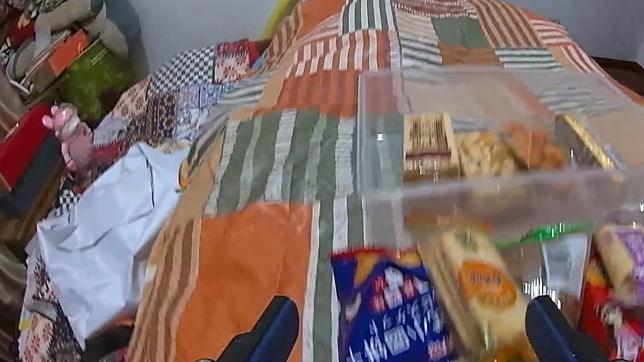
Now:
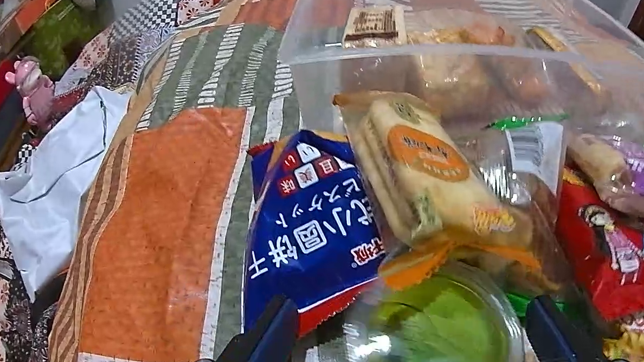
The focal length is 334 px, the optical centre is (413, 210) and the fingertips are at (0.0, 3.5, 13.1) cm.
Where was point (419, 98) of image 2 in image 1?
[474, 218]
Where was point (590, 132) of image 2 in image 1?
[612, 220]
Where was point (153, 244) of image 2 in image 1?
[241, 329]
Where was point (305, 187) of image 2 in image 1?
[391, 303]
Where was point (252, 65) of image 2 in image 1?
[312, 160]
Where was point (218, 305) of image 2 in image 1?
out of view
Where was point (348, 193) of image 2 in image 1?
[425, 308]
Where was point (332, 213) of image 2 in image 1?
[413, 324]
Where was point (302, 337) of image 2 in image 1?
out of view
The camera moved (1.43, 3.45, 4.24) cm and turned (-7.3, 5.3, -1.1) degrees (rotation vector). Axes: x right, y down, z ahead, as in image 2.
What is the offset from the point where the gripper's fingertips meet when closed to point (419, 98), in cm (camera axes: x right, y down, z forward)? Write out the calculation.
In image 1: (474, 218)
Lens distortion: small
With the camera's turn undone = (474, 218) rotated by (7.3, -5.3, 1.1) degrees = (443, 176)
Disparity in y = 176 - 98 = 78 px
Pixels from centre = 176 - 210 = -34 px
Depth = (focal length · move down - pixels from centre · move ahead) / disparity = (334 · 3.45 - (-34) · 4.24) / 78 = (1152.3 - (-144.16)) / 78 = 1296.46 / 78 = 16.6 cm
Right of the camera ≈ 0.3 cm
Down from the camera ≈ -5.8 cm
Offset = (right, down, depth) - fingertips = (0.3, -5.8, 16.6) - (0.0, 3.5, 13.1) = (0.3, -9.3, 3.5) cm
Between the fingers? no
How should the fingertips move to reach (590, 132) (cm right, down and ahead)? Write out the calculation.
In image 1: (612, 220)
Lens distortion: too large to triangulate
Depth ≈ 20.5 cm
Right of the camera ≈ 12.3 cm
Down from the camera ≈ -5.5 cm
Offset = (right, down, depth) - fingertips = (12.3, -5.5, 20.5) - (0.0, 3.5, 13.1) = (12.3, -9.0, 7.4) cm
Between the fingers? no
